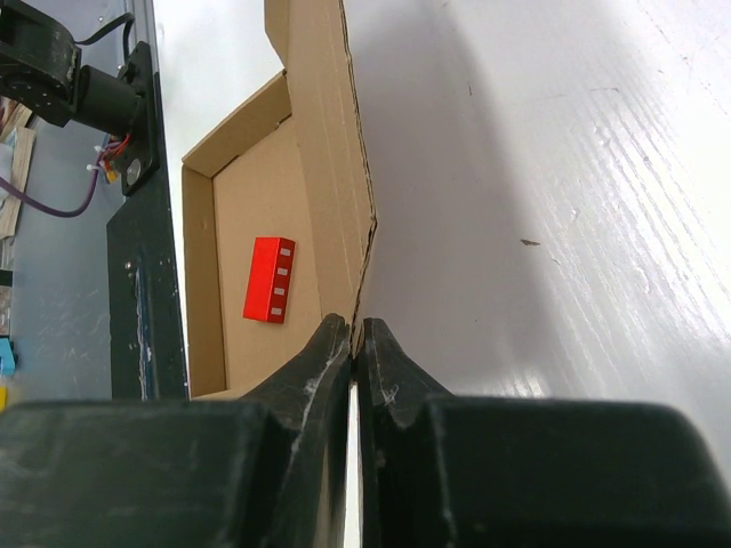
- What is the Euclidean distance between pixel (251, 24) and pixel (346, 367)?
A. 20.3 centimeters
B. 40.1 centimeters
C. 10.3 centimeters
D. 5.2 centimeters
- B. 40.1 centimeters
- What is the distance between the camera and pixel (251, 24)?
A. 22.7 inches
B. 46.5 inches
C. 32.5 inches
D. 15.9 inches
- D. 15.9 inches
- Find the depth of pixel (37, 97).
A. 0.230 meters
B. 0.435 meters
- B. 0.435 meters
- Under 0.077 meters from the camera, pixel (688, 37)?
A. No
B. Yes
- A. No
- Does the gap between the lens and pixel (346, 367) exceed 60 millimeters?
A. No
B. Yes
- B. Yes
